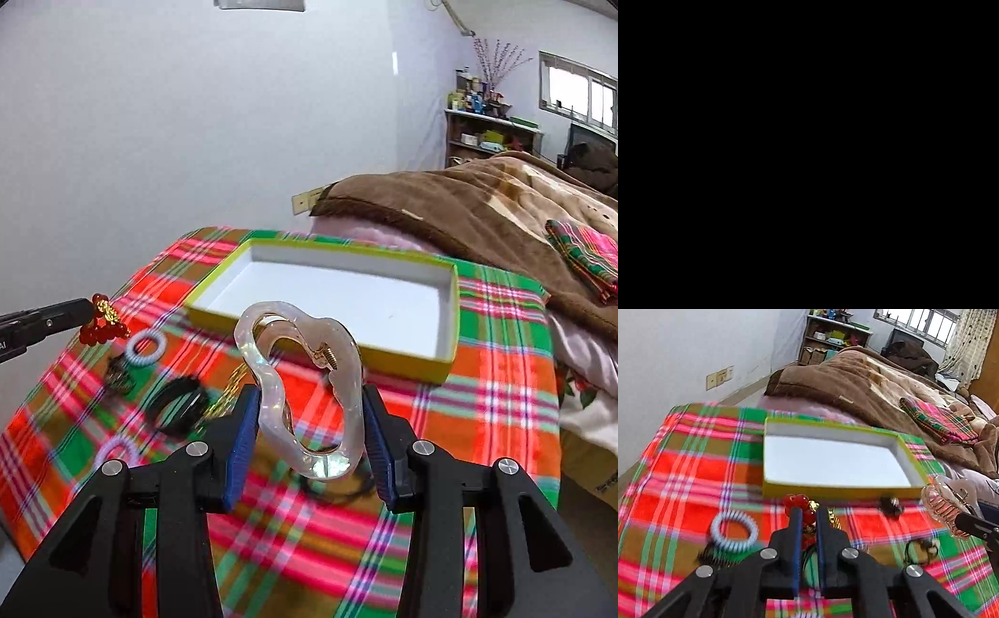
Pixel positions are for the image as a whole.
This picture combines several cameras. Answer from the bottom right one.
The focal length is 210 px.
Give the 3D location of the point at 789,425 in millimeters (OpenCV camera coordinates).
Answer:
(-34, -67, 365)

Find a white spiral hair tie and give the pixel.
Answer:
(734, 532)

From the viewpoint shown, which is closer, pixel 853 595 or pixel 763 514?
pixel 853 595

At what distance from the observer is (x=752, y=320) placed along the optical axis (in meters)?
1.088

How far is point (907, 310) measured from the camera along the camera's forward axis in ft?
6.086

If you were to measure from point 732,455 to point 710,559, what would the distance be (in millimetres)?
168

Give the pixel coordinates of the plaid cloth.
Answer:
(682, 483)

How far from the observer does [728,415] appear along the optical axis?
1.240 feet

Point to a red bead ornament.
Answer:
(799,503)

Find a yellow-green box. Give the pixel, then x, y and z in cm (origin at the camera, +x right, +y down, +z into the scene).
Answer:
[838, 489], at (4.0, 3.4, 26.9)

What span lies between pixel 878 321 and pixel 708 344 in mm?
2135

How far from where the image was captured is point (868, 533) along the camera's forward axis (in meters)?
0.258

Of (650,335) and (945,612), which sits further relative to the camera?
(650,335)

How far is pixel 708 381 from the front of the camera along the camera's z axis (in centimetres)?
101.7

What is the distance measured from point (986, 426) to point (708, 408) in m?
1.129

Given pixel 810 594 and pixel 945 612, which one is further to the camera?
pixel 810 594

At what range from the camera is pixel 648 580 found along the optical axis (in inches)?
5.53

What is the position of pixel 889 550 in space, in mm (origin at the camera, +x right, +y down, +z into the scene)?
(105, 115, 242)

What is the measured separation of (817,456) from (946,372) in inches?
102.50

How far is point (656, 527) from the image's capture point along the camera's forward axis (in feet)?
0.610

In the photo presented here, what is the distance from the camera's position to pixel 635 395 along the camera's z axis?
1.900 feet
